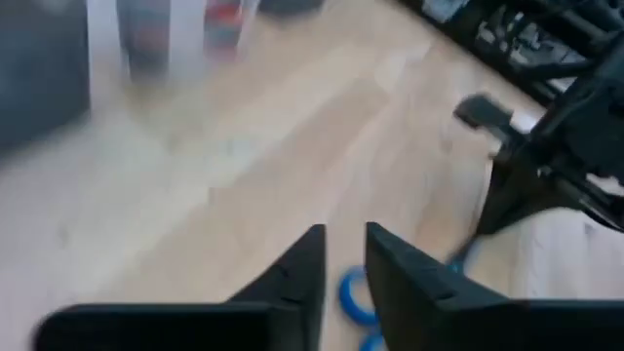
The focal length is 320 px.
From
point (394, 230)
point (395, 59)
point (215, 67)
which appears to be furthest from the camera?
point (395, 59)

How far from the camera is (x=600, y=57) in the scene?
257mm

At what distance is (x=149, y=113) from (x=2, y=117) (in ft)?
0.29

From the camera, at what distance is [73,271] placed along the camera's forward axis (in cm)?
17.0

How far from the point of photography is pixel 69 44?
0.18 m

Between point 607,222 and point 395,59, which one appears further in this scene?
point 395,59

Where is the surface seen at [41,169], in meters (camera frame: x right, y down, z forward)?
(-0.170, -0.006, 0.194)

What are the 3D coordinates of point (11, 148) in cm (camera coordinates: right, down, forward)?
(-18.3, -1.8, 18.8)

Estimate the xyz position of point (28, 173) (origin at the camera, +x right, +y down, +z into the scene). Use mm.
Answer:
(-174, -4, 190)

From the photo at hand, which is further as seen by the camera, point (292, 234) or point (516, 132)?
point (516, 132)

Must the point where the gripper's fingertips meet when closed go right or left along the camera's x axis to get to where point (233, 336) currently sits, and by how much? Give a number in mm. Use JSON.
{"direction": "left", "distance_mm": 19}

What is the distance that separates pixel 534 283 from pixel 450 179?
0.12 metres

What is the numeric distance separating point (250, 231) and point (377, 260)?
148mm

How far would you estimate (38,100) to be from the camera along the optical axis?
18.1 cm

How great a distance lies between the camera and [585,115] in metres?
0.23

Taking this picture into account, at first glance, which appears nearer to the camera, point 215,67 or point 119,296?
point 119,296

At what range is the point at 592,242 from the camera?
36.8 cm

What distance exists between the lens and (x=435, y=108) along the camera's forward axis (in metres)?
0.41

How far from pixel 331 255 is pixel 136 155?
15.8cm

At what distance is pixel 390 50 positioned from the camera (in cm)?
46.8

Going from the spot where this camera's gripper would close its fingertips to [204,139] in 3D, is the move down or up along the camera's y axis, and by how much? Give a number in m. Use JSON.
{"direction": "up", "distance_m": 0.050}

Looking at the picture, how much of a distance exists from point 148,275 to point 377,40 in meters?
0.43

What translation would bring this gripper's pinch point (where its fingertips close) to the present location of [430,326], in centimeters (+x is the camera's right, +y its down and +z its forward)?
(1.2, 0.8, -5.1)

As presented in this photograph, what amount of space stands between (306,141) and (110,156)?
15.5 centimetres

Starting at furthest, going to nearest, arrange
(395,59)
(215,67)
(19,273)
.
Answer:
(395,59), (215,67), (19,273)

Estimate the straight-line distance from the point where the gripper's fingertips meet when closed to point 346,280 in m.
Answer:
0.13

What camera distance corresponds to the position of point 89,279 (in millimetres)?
171
